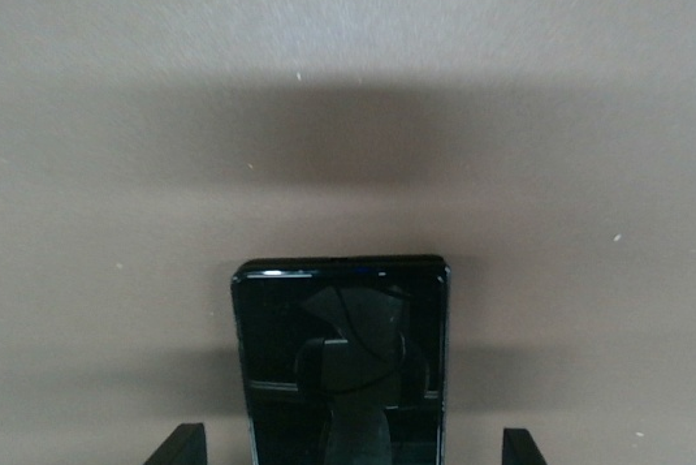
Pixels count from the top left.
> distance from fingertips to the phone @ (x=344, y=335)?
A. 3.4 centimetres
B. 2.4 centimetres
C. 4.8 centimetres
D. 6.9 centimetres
A. 3.4 centimetres
